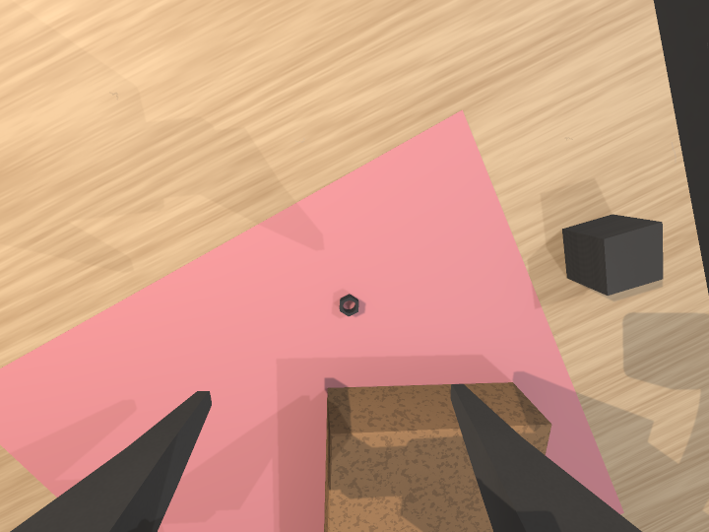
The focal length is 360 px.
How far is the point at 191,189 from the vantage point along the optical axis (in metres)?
0.168

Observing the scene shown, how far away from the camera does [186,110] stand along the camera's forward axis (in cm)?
15.9

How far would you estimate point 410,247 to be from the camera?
187mm

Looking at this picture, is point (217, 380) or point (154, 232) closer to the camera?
point (154, 232)

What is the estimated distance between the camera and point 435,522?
0.616 ft

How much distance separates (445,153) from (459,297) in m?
0.077

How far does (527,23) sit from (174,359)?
23.8 cm

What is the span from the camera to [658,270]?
17.4cm

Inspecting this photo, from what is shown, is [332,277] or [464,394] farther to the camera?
[332,277]

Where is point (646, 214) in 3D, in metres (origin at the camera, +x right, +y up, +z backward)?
(0.161, 0.028, -0.198)

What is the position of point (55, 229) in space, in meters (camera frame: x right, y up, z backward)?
(-0.138, 0.017, -0.166)

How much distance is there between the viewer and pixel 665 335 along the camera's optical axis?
22.0cm

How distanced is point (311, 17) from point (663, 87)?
0.578ft

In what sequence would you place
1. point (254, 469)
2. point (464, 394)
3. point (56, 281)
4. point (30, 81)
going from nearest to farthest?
point (464, 394) < point (30, 81) < point (56, 281) < point (254, 469)

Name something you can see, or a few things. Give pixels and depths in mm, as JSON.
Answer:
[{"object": "nut", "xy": [351, 310], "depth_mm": 190}, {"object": "box", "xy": [412, 457], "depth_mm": 175}, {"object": "cube", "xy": [613, 253], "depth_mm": 169}]

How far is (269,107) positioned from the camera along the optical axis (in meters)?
0.163

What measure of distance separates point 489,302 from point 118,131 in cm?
20.1

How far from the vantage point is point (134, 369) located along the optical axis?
0.188 meters
